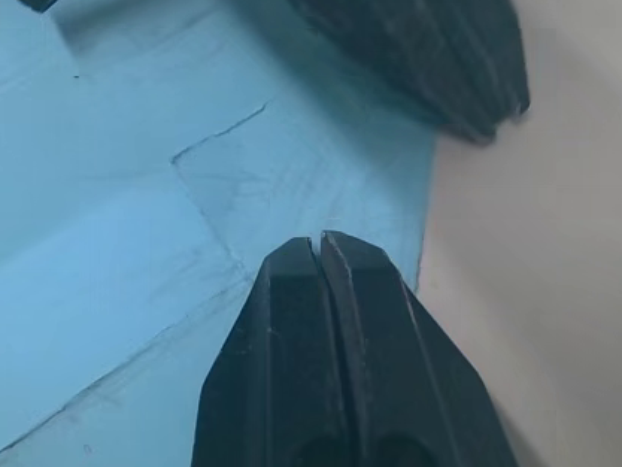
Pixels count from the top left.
1. From where the camera sits, does point (133, 431) lie nearer than point (142, 75)? Yes or no?
yes
2. Report the depth value at point (600, 412). Reply in plain English.
Judging by eye, point (600, 412) is 9.2 cm from the camera.
3. I want to know how far point (133, 431) is from point (521, 102). Reply in plain English.
The actual distance between point (133, 431) and point (521, 102) is close to 8.5 cm.
